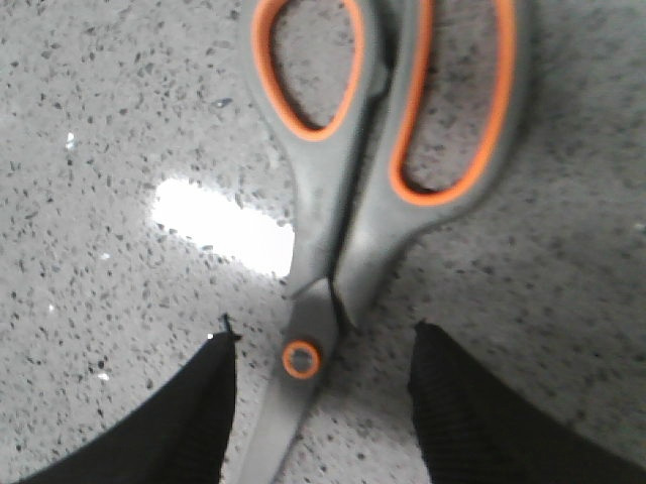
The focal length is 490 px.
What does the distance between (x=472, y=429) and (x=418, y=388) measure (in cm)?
3.5

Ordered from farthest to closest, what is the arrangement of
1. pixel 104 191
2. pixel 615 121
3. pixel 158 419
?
pixel 104 191, pixel 615 121, pixel 158 419

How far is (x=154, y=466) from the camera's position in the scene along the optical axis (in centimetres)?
6.5

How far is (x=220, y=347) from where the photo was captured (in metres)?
0.103

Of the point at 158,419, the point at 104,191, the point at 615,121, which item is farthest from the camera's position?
the point at 104,191

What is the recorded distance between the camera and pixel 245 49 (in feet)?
0.446

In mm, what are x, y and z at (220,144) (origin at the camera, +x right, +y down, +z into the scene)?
(-31, -25, 145)

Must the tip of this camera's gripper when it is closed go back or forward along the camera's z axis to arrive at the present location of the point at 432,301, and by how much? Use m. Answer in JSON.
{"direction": "forward", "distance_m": 0.023}

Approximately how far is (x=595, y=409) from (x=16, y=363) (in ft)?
0.578

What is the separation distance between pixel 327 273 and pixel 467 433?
0.208 feet

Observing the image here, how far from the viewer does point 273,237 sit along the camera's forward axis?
0.477ft

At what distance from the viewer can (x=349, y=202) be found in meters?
0.132

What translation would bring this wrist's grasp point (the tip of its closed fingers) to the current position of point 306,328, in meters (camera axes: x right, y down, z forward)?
(-0.006, -0.004, 0.022)

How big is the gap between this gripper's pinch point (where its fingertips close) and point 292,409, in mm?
34

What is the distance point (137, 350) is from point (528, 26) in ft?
0.478

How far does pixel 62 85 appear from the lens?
15.1cm

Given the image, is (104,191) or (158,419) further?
(104,191)

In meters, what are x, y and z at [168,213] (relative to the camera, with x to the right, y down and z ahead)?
(-0.048, -0.006, 0.149)

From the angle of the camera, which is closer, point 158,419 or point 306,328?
point 158,419

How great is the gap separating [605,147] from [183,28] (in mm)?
121

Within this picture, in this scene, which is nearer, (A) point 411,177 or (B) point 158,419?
(B) point 158,419

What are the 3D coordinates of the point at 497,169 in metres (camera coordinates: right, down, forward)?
(0.043, -0.016, 0.126)

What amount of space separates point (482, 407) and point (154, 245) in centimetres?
10.8

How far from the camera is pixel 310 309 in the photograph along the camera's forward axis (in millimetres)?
139

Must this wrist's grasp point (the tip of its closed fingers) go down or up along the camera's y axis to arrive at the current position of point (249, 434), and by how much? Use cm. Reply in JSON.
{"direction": "down", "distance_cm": 3.0}

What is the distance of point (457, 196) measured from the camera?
0.127 meters

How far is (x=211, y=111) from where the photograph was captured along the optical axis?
14.5 centimetres
